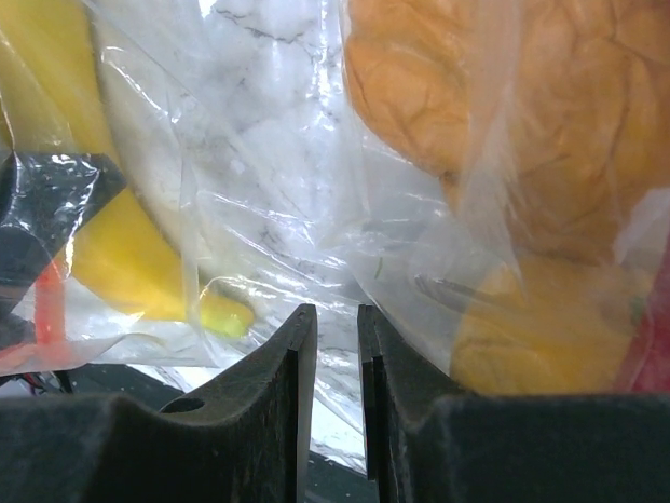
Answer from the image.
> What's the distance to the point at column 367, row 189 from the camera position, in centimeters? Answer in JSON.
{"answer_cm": 13.7}
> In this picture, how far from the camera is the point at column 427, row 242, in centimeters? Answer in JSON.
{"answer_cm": 13.4}
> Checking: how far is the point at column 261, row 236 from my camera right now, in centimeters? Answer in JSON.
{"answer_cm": 16.9}
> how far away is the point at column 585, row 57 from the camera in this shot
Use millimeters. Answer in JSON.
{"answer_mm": 87}
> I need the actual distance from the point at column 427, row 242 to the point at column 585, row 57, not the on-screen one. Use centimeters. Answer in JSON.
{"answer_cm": 6.2}
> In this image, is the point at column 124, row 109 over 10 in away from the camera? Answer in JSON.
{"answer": false}
